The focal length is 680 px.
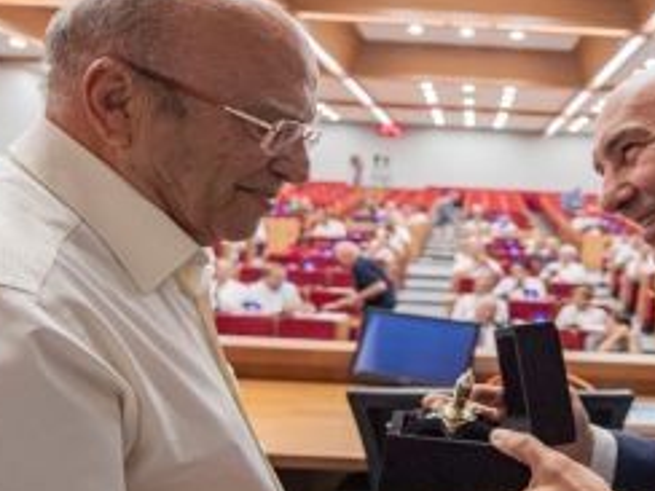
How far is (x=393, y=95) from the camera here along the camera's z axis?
20729 millimetres

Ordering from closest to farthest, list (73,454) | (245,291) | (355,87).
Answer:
(73,454)
(245,291)
(355,87)

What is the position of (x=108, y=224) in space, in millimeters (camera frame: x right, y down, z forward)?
(-291, -27, 1067)

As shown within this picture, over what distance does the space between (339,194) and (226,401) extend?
24.3 metres

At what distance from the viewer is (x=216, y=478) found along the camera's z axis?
1.02m

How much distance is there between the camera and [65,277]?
3.07ft

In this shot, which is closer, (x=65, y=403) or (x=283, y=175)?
(x=65, y=403)

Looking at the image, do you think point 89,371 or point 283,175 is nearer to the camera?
point 89,371

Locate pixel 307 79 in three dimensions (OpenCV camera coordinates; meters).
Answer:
(-0.02, -0.27, 1.15)

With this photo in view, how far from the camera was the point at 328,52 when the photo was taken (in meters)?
14.0

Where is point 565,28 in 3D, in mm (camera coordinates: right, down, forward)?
(3603, -3276, 9765)

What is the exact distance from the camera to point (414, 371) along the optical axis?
282cm

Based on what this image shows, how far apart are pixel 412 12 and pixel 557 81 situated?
672 cm

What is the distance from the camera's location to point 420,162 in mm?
29498

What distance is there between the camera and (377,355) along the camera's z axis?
116 inches

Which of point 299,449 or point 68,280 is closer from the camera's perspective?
point 68,280

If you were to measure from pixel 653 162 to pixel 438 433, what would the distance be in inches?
23.5

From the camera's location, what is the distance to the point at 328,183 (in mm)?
28122

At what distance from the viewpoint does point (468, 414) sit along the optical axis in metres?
1.18

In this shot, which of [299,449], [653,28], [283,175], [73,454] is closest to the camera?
[73,454]

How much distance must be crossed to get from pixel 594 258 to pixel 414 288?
14.0ft

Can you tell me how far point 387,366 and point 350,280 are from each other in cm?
509

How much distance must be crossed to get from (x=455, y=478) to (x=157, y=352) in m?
0.46
